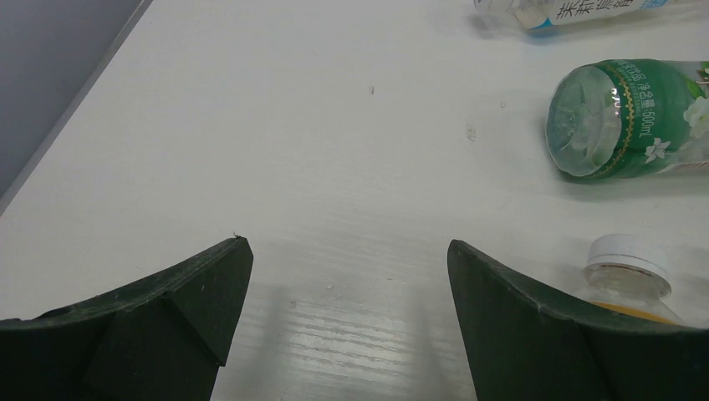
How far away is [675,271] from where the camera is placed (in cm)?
19.7

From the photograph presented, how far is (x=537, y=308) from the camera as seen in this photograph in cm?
7.7

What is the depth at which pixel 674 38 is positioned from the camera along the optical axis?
0.936 feet

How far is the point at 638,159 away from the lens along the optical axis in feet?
0.597

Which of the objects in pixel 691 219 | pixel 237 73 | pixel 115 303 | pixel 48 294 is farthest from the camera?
pixel 237 73

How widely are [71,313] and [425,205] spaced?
0.568 feet

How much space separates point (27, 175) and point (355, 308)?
220 millimetres

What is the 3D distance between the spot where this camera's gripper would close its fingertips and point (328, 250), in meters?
0.053

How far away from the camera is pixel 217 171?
0.731ft

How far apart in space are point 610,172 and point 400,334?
14.1 centimetres

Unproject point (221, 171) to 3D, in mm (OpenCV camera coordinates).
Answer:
(-85, -20, 223)

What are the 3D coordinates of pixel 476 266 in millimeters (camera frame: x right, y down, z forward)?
(36, 19, 112)

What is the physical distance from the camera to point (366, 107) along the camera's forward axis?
0.248 meters

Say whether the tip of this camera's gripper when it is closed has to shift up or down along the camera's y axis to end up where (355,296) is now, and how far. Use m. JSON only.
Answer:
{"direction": "down", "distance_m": 0.031}

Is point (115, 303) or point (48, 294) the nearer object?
point (115, 303)

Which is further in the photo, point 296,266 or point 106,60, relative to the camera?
point 106,60

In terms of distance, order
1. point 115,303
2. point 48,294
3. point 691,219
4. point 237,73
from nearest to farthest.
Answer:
point 115,303, point 48,294, point 691,219, point 237,73

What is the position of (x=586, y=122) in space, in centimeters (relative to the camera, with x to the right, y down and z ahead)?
(12.4, -4.5, 19.6)

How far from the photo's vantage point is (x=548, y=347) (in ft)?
0.226

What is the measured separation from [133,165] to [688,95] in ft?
1.003

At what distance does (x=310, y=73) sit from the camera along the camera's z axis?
262mm

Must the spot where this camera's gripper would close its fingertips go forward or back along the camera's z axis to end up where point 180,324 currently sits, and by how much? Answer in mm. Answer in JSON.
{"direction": "back", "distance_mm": 57}

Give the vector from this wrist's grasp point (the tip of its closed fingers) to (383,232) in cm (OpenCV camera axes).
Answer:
(1.8, -0.1, 5.6)

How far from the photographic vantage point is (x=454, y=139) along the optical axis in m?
0.237

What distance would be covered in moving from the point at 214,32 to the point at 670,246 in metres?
0.340

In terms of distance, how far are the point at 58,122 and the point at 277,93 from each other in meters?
0.156

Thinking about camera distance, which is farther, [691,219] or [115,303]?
[691,219]
